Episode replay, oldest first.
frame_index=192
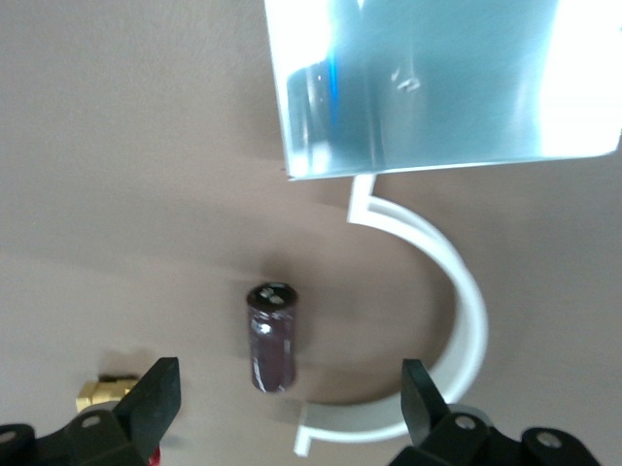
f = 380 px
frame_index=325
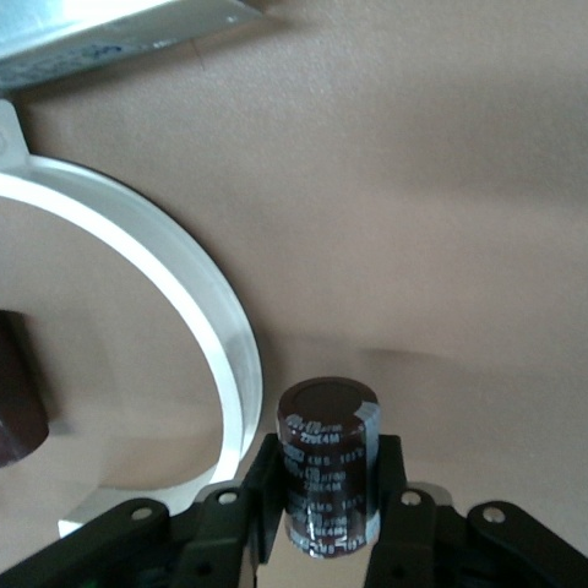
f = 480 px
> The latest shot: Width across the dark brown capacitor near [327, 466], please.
Roughly 25 mm
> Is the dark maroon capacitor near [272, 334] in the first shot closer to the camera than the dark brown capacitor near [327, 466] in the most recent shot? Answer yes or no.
No
